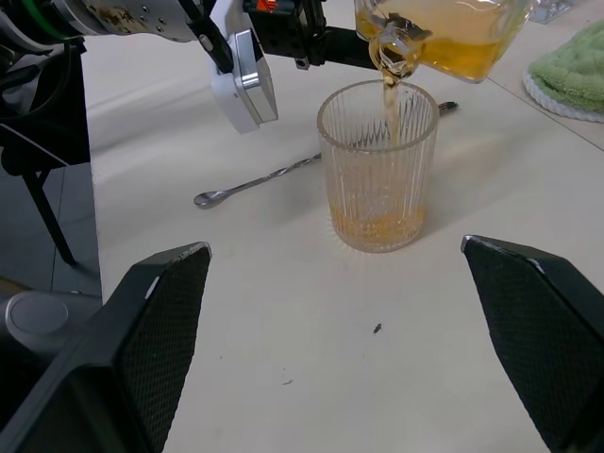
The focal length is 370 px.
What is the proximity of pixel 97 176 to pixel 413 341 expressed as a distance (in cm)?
31.6

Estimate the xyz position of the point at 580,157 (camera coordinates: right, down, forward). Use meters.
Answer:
(0.218, -0.053, 0.285)

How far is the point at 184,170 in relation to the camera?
13.43 inches

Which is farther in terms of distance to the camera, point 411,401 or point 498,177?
point 498,177

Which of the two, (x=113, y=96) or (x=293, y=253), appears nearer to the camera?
(x=293, y=253)

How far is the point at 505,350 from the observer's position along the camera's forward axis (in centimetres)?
8.4

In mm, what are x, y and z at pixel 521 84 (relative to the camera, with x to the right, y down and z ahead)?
(211, -135, 351)

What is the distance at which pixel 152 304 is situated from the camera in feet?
0.216

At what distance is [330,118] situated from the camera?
0.223 metres

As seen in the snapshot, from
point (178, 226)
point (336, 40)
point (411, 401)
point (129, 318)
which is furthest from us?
point (178, 226)

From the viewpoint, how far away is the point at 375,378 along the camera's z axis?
0.209 metres

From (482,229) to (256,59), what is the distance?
0.627ft

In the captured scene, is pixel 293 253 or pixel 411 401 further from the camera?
pixel 293 253

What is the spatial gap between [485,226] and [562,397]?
213 mm

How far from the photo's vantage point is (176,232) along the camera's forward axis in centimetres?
29.6

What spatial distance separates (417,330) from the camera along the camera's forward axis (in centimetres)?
22.2

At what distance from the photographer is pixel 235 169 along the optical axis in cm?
33.3

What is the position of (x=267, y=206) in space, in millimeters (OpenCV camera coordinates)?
(-28, -15, 301)

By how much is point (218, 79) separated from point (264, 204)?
0.106 meters

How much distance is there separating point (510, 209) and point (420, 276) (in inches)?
3.43

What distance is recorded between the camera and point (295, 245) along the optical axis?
274 millimetres

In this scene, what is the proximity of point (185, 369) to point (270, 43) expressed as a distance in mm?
226

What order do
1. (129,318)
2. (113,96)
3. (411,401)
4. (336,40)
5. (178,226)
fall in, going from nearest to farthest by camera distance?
(129,318), (411,401), (336,40), (178,226), (113,96)
